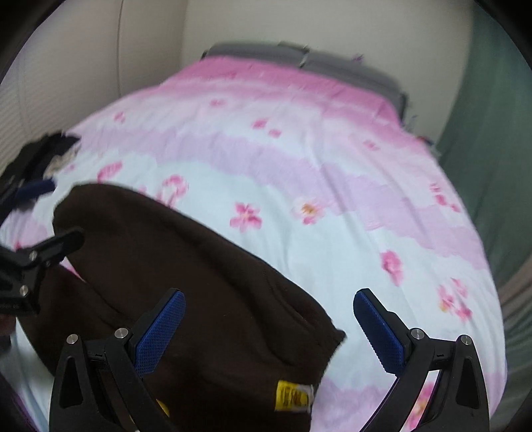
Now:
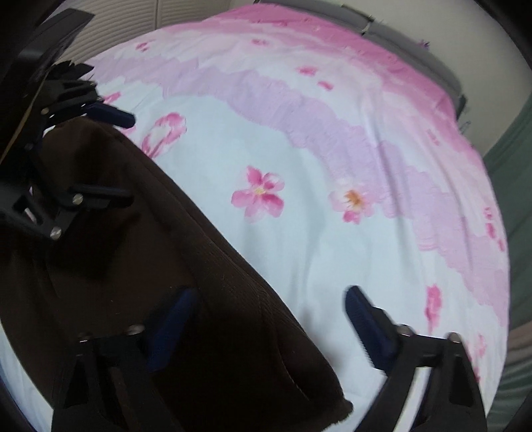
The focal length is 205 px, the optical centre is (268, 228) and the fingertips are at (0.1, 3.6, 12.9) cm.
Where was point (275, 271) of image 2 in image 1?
[268, 260]
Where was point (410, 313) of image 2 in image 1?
[371, 272]
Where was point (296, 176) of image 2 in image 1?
[266, 203]
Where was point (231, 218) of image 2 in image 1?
[233, 234]
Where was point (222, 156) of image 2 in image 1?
[217, 199]
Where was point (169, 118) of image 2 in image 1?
[172, 180]
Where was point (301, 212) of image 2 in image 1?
[274, 224]
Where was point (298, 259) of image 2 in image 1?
[279, 252]
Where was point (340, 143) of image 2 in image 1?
[292, 174]
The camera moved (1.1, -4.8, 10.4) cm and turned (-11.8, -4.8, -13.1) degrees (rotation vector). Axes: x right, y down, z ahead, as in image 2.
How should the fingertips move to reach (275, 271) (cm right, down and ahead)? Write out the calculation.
In image 1: (268, 260)
Lens distortion: small
Corrected for the turn = (268, 260) rotated by (11.8, 4.8, 13.1) degrees = (283, 219)
Parallax in y = 219 − 271 = -52 px
Pixels from centre = 219 − 228 = -9 px
Depth = (focal length × move down − pixels from centre × move ahead) / parallax = (205 × (-4.8) − (-9) × 10.4) / (-52) = (-984 − (-93.6)) / (-52) = -890.4 / (-52) = 17.1 cm
Right of the camera = (x − centre x) × depth / focal length = (275 − 268) × 17.1 / 205 = 0.6 cm
Down from the camera = (y − centre y) × depth / focal length = (271 − 228) × 17.1 / 205 = 3.6 cm
Offset = (right, down, depth) − fingertips = (0.6, 3.6, 17.1) − (0.1, 3.6, 12.9) = (0.5, 0.0, 4.2) cm
Between the fingers? no
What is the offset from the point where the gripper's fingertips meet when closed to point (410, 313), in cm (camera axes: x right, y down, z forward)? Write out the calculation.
In image 1: (371, 272)
Lens distortion: too large to triangulate
Estimated depth ≈ 17.1 cm
Right of the camera ≈ 15.6 cm
Down from the camera ≈ 9.4 cm
Offset = (right, down, depth) − fingertips = (15.6, 9.4, 17.1) − (0.1, 3.6, 12.9) = (15.5, 5.8, 4.2) cm
Between the fingers? no
